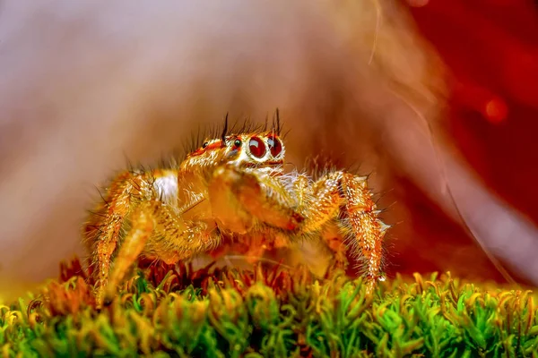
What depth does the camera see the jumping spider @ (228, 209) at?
3 cm or so.
